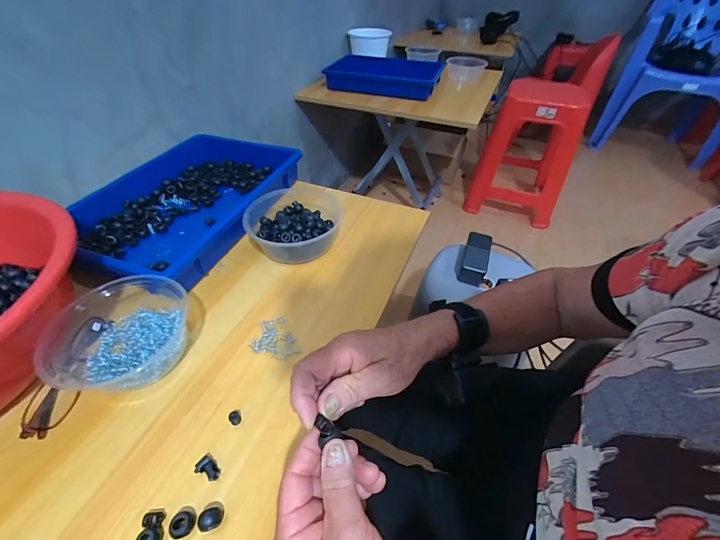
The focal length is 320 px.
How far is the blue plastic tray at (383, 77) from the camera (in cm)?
113.4
